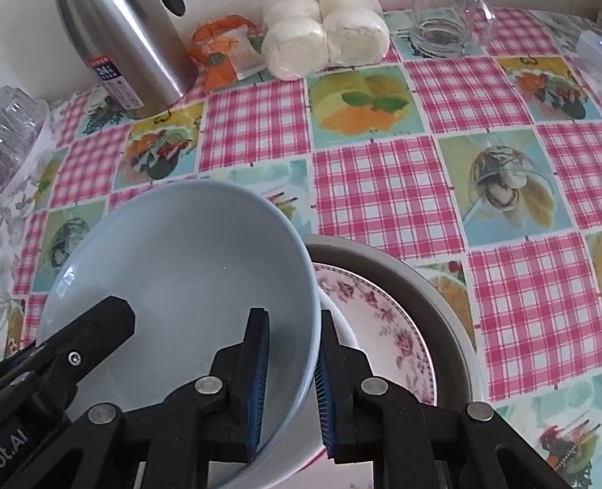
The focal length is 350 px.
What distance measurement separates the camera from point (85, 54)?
12.48 inches

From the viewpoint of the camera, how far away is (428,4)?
30.7cm

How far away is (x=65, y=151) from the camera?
1.450ft

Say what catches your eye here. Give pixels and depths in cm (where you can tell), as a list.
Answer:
- white bowl [341, 332]
- wide grey dish [442, 336]: 19.1 cm
- pink floral plate [378, 314]: 21.7 cm
- steel thermos jug [118, 25]: 30.1 cm
- glass mug [444, 3]
- light blue bowl [186, 270]: 14.4 cm

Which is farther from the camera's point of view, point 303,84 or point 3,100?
point 3,100

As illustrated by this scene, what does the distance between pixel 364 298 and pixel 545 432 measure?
19.2 cm

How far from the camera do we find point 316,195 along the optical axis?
31.7 centimetres

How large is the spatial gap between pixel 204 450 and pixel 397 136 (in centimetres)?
32.1

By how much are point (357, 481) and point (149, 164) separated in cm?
38.2

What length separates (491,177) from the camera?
0.287 m

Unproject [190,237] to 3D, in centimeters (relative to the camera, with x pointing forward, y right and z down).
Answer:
(14.0, -4.6, -0.3)

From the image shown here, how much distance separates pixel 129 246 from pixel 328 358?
0.330 feet

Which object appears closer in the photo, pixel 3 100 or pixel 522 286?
pixel 522 286

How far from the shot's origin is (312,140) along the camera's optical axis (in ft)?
1.123

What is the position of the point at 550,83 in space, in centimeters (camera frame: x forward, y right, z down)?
(31.3, 31.1, -19.1)

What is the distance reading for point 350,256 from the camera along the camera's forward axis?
0.223 metres

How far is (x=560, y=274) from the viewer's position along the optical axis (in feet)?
0.782

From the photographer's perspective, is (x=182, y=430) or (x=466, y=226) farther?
(x=466, y=226)
